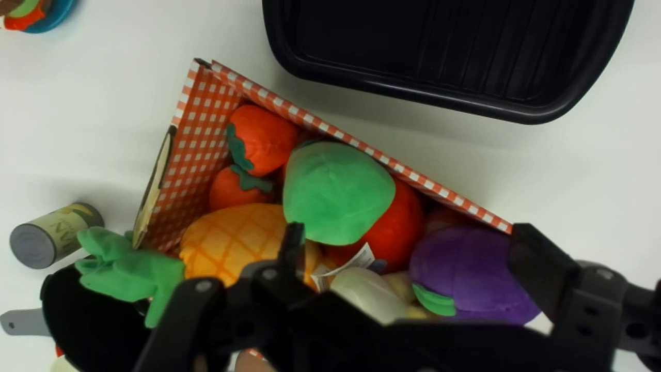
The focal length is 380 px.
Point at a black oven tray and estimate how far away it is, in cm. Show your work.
Location: (403, 93)
Endpoints: (278, 62), (608, 62)
Size in the image = 608 − 278 = 330 px
Actual size ≈ 24.0 cm
Depth = focal length × actual size / size in the image = 380 × 24.0 / 330 = 27.6 cm
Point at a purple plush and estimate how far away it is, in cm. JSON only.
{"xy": [465, 268], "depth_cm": 23.0}
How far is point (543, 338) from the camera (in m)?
0.082
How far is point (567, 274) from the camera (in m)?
0.120
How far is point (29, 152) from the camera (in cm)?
37.4
